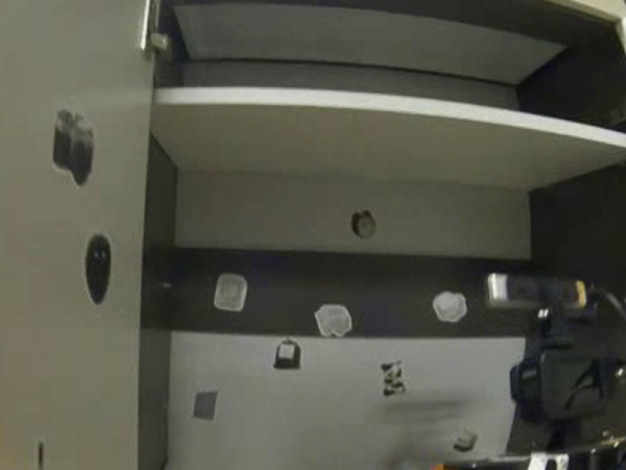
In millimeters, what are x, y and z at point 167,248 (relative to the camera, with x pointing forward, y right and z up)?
(507, -159, -16)

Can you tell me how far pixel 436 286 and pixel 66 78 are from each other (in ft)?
1.709

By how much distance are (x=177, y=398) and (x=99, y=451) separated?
33.9 cm

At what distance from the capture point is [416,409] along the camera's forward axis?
0.586m

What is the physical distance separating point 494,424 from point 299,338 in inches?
12.79

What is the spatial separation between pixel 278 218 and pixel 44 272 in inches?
16.71

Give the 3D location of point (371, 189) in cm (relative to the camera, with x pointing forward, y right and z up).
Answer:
(60.5, 7.6, 6.5)

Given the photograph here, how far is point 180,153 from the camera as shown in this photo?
1.642 ft

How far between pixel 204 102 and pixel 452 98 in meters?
0.427

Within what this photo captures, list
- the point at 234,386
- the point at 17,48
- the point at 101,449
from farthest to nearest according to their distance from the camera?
1. the point at 234,386
2. the point at 101,449
3. the point at 17,48

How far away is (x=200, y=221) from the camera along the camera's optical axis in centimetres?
56.8

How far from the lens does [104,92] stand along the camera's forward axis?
23.9 cm

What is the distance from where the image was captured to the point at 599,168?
482mm

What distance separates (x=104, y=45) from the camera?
0.233 metres

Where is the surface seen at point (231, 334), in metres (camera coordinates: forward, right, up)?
(0.560, -0.095, -0.136)

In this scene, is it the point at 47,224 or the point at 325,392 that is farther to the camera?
the point at 325,392

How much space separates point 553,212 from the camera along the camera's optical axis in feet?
1.910

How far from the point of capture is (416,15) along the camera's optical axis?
0.499 m

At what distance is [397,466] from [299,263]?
0.337 metres

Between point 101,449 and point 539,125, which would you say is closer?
point 101,449

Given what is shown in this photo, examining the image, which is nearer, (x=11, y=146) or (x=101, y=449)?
(x=11, y=146)

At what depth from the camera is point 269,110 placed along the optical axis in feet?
1.243

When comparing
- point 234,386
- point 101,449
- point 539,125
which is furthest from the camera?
point 234,386
